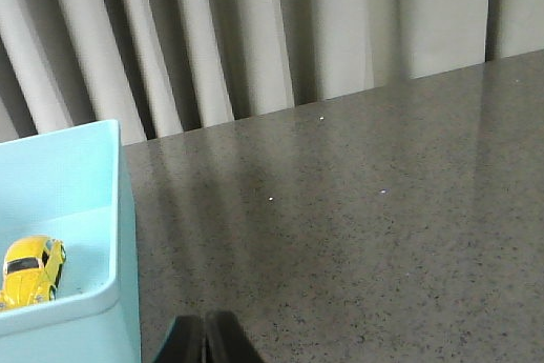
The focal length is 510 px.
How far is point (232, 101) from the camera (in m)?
0.777
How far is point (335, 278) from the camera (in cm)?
41.2
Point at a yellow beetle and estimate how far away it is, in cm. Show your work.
Location: (37, 257)
Opposite edges: (4, 269), (58, 282)
Span in the image = √((58 - 4)² + (282 - 269)²) = 56 px
Actual span ≈ 4.7 cm
Distance = focal length · actual span / span in the image = 510 · 4.7 / 56 = 42.8 cm
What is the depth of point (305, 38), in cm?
73.9
